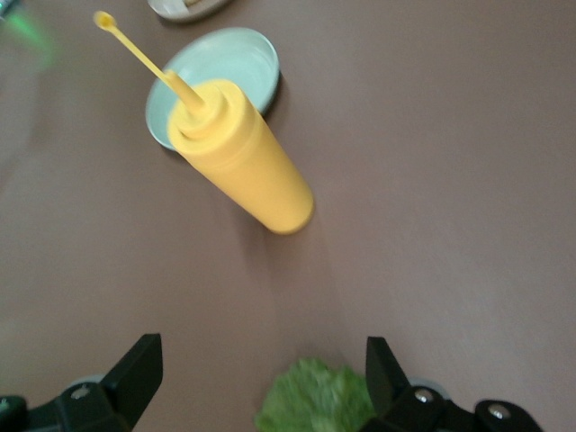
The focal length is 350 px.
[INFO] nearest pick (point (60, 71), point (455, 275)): point (455, 275)
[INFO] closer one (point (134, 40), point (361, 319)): point (361, 319)
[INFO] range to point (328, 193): 37 cm
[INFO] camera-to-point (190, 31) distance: 57 cm
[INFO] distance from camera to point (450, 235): 31 cm
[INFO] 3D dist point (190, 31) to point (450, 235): 52 cm
